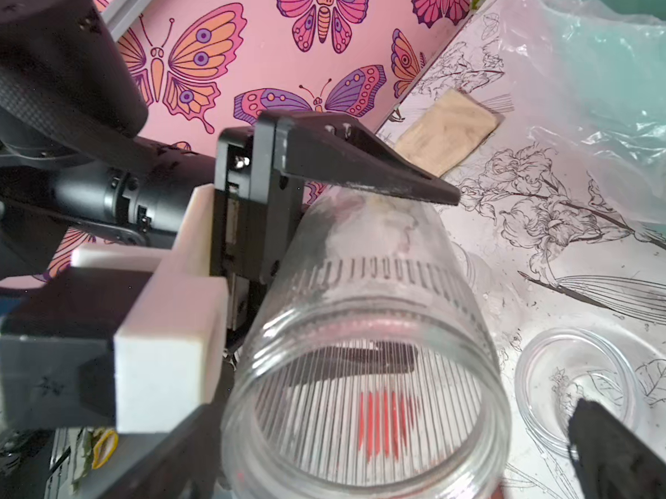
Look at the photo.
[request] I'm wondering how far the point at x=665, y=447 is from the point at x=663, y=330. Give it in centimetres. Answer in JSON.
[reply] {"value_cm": 8.7}
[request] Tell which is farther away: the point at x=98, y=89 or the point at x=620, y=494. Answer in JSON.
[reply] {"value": "point at x=98, y=89"}
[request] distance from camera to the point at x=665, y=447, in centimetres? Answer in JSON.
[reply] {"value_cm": 27.2}
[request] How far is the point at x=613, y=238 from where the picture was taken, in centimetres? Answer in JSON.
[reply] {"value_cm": 34.8}
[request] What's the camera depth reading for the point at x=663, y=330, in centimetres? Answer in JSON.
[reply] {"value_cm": 29.5}
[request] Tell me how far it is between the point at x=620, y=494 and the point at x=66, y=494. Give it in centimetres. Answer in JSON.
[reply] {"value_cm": 104.0}
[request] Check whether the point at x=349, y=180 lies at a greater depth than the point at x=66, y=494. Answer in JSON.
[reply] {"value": false}
